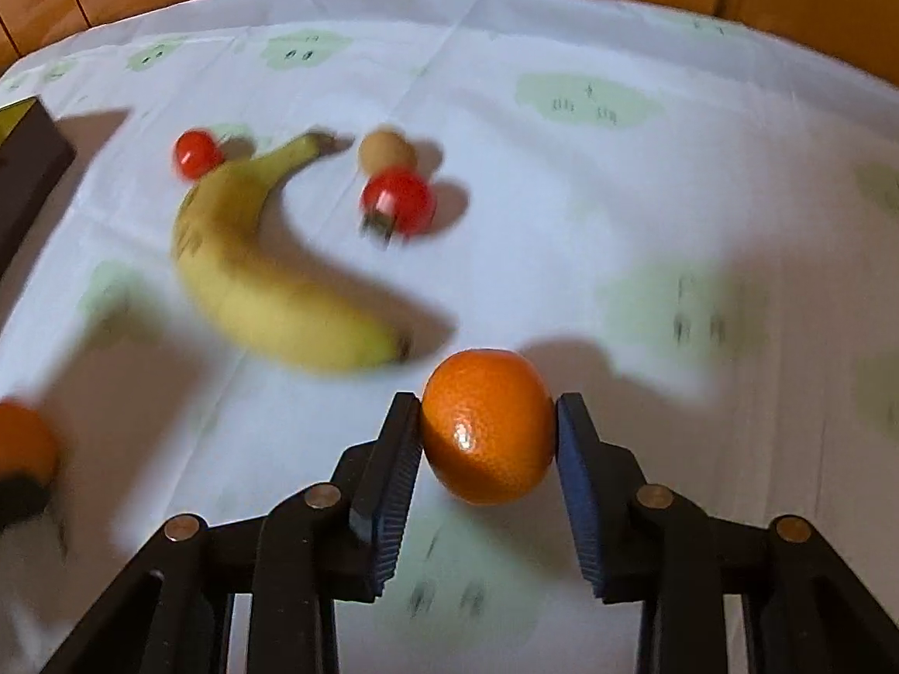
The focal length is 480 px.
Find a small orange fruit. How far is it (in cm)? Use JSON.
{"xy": [490, 421], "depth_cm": 10.3}
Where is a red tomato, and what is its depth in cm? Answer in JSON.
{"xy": [400, 204], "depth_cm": 16.7}
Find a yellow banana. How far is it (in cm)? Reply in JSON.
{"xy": [270, 310], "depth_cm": 13.6}
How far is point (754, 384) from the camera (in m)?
0.142
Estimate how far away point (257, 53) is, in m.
0.268
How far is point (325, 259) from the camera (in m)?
0.177
